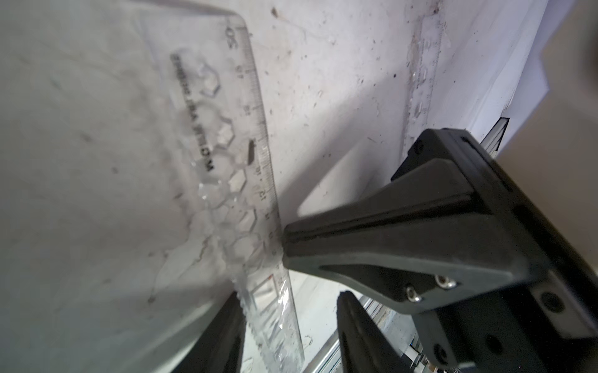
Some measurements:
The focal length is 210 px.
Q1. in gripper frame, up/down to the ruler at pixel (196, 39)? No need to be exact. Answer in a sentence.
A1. The up/down move of the end effector in its own frame that lines it up with the ruler at pixel (196, 39) is 9 cm up.

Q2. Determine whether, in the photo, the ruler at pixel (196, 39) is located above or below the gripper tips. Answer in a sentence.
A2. In the photo, the ruler at pixel (196, 39) is above the gripper tips.

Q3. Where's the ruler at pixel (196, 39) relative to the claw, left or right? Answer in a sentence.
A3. Measured against the claw, the ruler at pixel (196, 39) lies left.

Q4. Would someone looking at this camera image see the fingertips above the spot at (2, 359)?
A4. Yes.

